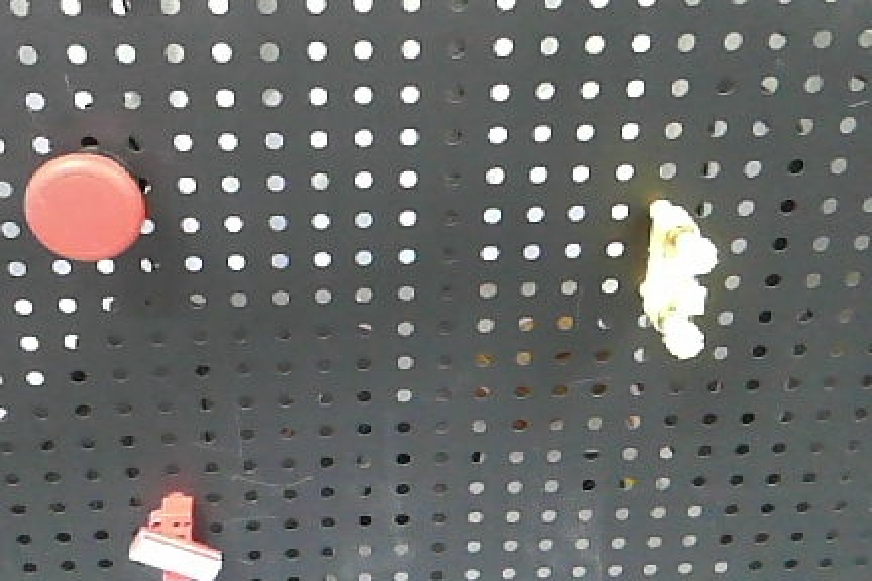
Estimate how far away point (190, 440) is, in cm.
40.1
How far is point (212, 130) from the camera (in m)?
0.34
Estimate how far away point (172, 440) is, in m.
0.40
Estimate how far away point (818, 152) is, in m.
0.36
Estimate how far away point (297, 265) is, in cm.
37.0
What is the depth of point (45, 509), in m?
0.41
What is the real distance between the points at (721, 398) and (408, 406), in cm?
12.9
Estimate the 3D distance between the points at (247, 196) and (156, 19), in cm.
6.9
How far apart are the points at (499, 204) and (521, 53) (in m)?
0.06
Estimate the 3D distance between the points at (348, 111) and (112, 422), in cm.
15.7
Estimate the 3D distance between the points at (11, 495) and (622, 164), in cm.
27.6
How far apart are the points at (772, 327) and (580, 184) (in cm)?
10.6
